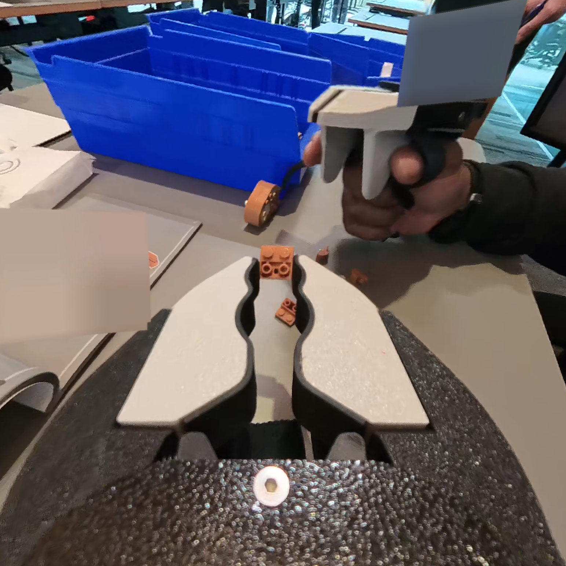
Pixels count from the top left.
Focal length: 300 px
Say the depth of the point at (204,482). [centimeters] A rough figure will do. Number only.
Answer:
5
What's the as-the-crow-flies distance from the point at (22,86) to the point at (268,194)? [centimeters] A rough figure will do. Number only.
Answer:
355
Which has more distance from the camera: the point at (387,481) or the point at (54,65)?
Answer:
point at (54,65)
